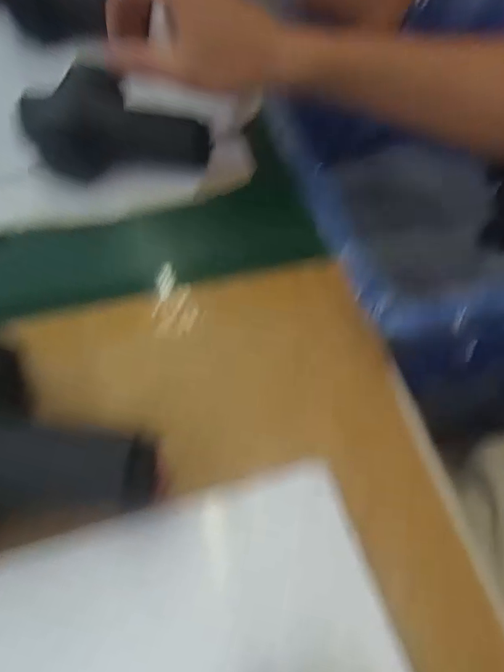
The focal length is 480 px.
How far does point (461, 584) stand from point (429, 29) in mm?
587

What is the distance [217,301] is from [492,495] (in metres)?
0.241

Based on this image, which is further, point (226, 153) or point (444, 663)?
point (226, 153)

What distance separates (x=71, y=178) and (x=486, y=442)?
1.246 feet

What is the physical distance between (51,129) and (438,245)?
503 millimetres

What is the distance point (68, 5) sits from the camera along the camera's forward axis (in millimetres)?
480

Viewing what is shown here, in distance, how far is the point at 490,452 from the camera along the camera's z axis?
358mm

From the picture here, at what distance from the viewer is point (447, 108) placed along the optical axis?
1.146 feet

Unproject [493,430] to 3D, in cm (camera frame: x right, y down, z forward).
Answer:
(18.5, 7.2, 36.6)

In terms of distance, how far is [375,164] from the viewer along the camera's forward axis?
60.2 cm

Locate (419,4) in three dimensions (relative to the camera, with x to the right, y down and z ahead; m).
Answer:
(0.186, -0.366, 0.537)

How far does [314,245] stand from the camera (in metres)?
0.394

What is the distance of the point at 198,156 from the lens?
38.1 cm

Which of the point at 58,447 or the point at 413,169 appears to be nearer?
the point at 58,447

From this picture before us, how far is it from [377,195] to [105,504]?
514 millimetres

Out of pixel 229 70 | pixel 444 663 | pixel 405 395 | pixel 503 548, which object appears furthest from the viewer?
pixel 229 70

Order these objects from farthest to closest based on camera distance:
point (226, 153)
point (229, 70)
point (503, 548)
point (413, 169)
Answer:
point (413, 169) > point (226, 153) > point (229, 70) > point (503, 548)

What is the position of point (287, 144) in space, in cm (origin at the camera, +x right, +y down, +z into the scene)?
(3.2, -17.2, 43.7)

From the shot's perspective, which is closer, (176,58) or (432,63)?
(432,63)

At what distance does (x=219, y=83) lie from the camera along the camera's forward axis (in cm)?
36.8

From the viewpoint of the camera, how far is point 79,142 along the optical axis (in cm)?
36.0

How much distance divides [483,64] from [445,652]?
13.92 inches

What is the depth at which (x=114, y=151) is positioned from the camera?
367 millimetres
